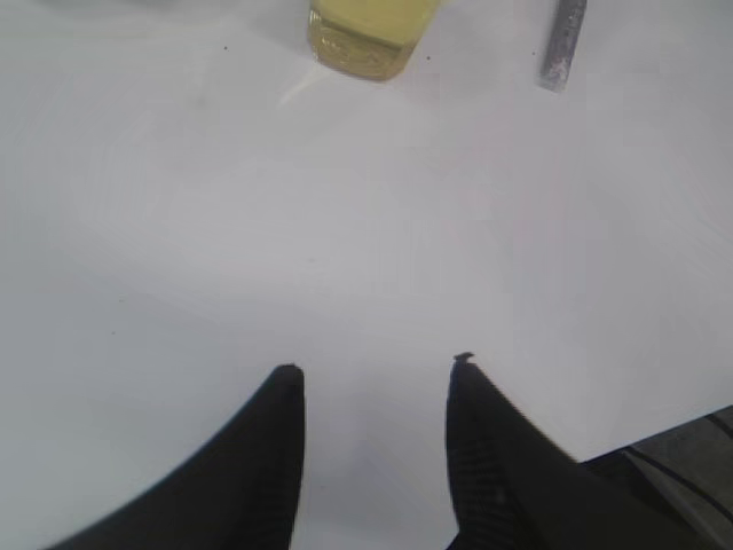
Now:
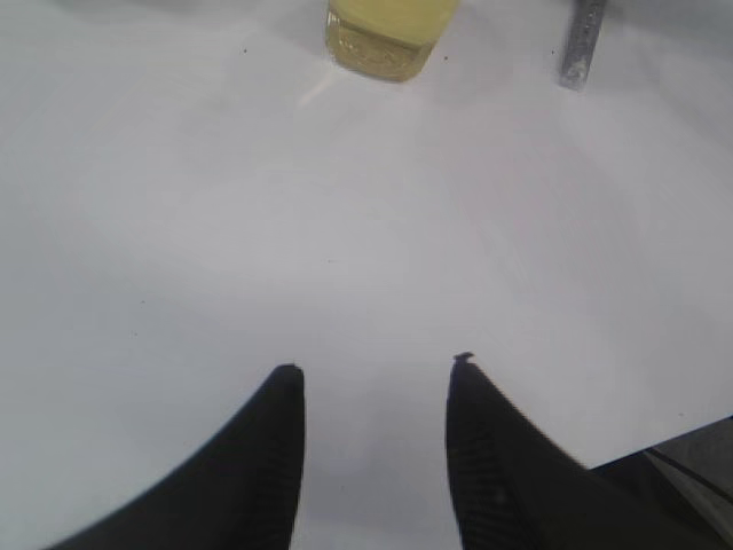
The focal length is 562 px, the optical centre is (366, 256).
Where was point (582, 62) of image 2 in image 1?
[562, 64]
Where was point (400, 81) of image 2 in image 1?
[383, 81]
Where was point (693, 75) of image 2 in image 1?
[671, 77]
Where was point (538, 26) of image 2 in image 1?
[520, 28]
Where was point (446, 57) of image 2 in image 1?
[428, 58]
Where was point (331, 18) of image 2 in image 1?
[313, 17]
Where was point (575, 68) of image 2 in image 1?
[556, 69]
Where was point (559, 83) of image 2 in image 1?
[540, 84]
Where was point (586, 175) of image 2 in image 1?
[567, 176]
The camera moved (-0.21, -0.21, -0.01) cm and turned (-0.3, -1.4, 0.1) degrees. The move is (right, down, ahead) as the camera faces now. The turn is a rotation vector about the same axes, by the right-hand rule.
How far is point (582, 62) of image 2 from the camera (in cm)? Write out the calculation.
Match in image 1: (562, 64)
Lens distortion: small
Without the rotation = (562, 64) rotated by (0.3, 1.4, -0.1) degrees = (578, 59)
Disparity in x = 578 - 582 = -4 px, too small to triangulate
Estimated depth ≈ 33.9 cm
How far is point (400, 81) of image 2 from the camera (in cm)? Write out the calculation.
Match in image 1: (383, 81)
Lens distortion: small
Without the rotation = (383, 81) rotated by (0.3, 1.4, -0.1) degrees = (396, 78)
Disparity in x = 396 - 400 = -4 px, too small to triangulate
Estimated depth ≈ 32.8 cm
